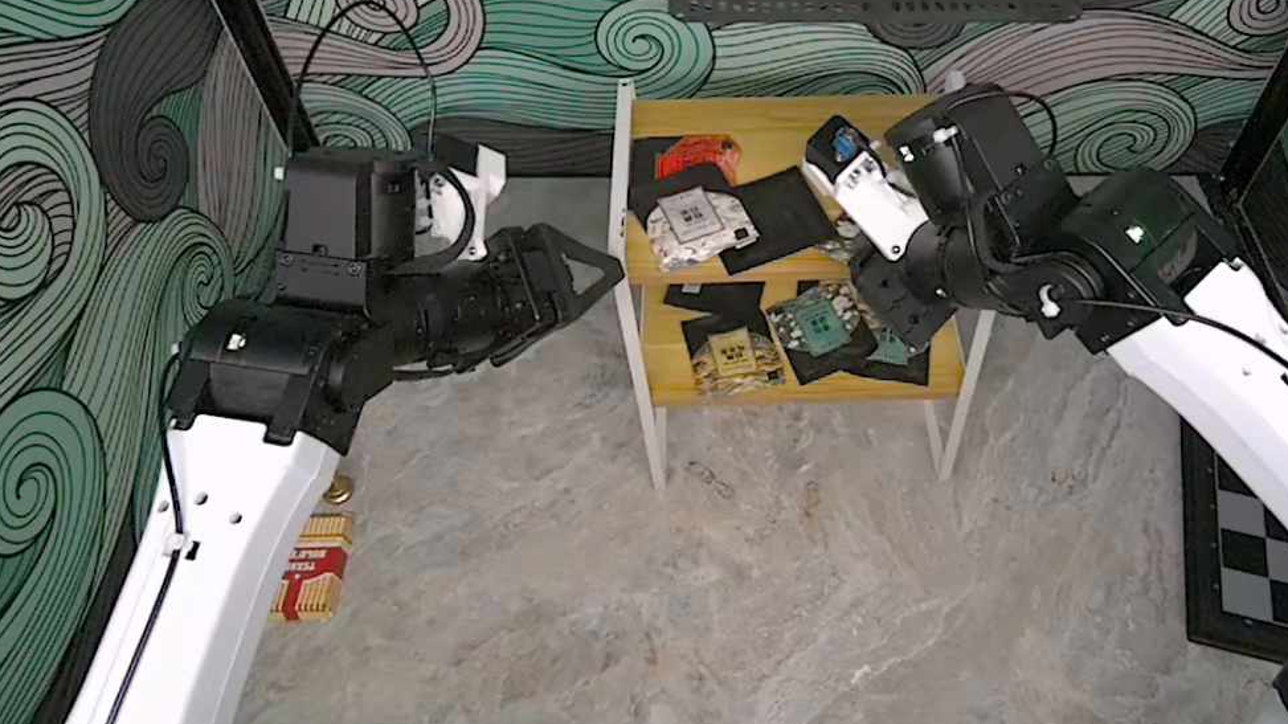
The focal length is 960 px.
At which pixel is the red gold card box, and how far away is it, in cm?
(313, 561), 89.1 cm
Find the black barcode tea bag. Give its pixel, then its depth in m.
(727, 313), 0.901 m
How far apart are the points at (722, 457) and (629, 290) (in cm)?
33.2
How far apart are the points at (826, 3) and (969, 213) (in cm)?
60.7
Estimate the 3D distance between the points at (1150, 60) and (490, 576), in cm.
93.9
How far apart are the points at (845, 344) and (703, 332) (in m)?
0.13
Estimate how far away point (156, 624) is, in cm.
40.1
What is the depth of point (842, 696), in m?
0.83
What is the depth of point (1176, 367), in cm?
44.8
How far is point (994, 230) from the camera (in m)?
0.51
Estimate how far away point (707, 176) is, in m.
0.77
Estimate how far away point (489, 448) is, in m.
0.99
